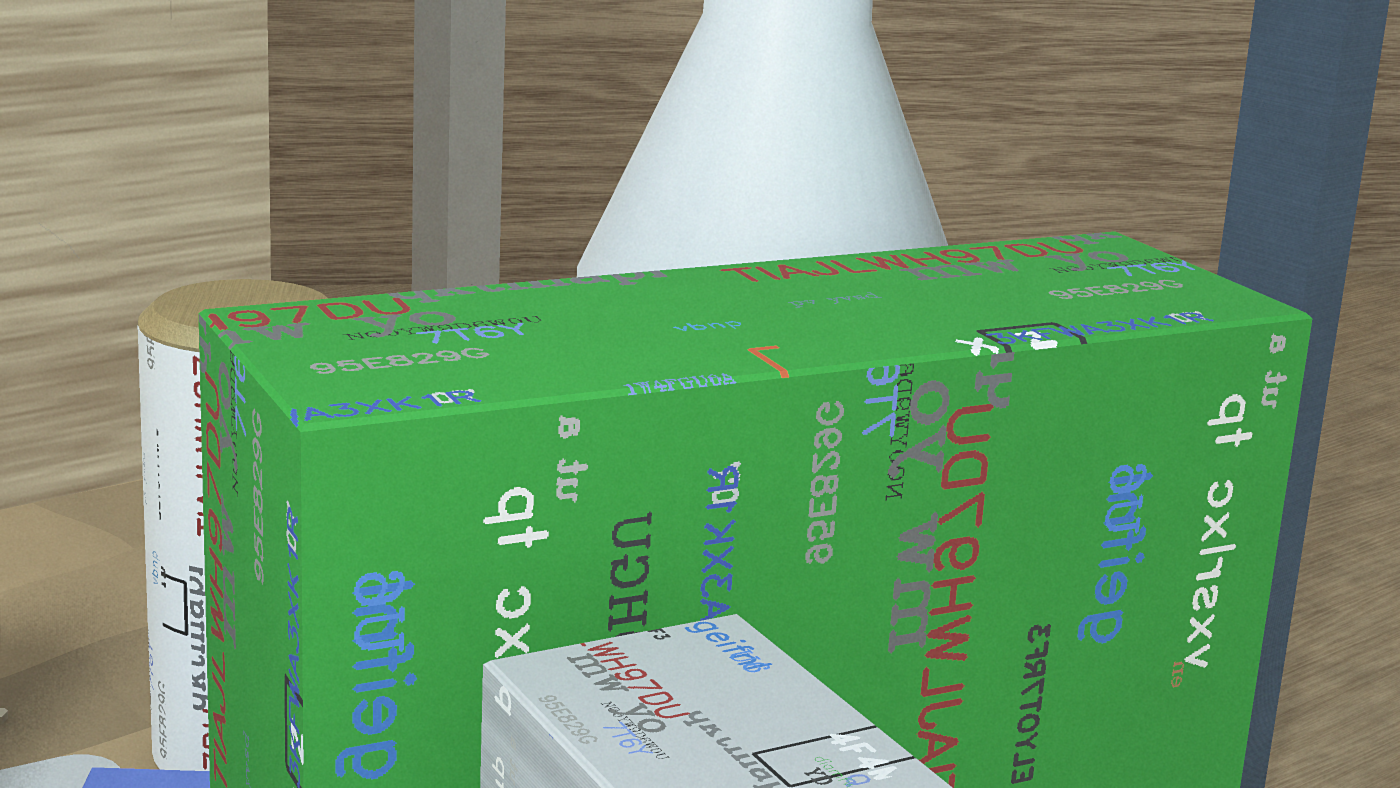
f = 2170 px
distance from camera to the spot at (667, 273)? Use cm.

35.7

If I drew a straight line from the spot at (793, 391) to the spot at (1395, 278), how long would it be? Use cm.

346.4

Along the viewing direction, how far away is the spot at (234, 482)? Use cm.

31.6

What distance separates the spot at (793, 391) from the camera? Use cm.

31.4

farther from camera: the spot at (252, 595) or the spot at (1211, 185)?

spot at (1211, 185)

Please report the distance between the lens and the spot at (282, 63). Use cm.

310.0

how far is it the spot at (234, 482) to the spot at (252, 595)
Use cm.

1.7

